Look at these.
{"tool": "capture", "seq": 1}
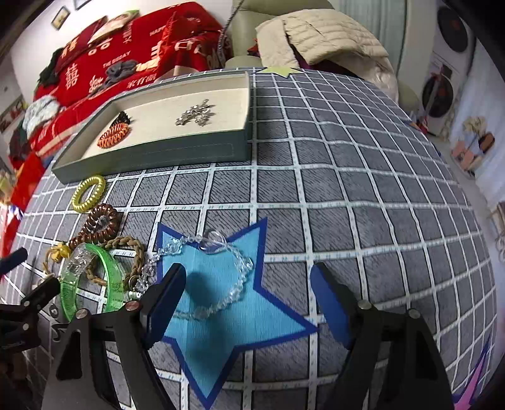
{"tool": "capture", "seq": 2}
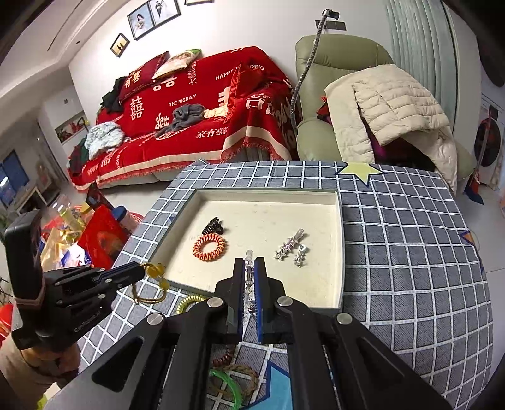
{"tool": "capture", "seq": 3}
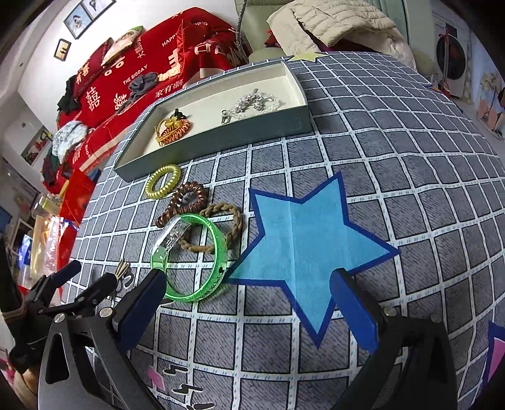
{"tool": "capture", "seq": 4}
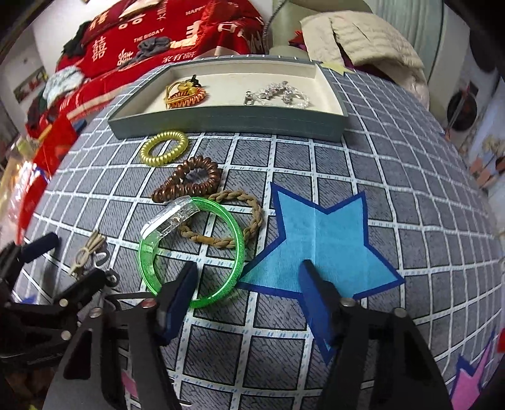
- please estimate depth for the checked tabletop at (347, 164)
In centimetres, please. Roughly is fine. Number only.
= 17
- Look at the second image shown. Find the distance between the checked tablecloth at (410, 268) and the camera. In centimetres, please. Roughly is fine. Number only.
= 21
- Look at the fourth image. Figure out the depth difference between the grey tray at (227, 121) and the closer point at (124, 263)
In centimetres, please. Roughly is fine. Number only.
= 5
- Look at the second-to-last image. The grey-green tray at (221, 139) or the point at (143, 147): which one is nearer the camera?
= grey-green tray at (221, 139)
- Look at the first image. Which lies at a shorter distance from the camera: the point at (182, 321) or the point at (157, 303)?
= point at (157, 303)
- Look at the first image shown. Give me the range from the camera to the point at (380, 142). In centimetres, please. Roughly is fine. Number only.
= 20
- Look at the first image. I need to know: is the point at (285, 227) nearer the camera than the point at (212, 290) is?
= No.
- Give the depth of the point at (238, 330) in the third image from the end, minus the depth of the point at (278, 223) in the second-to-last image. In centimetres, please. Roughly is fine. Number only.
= -9
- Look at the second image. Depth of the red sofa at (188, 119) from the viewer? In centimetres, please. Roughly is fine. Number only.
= 127
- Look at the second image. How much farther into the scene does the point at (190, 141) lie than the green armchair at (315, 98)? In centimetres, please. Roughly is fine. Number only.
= 19
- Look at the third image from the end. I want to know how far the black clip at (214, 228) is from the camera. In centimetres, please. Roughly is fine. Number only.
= 34
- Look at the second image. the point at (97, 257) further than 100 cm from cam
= No.
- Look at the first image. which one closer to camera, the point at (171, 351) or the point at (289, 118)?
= point at (171, 351)
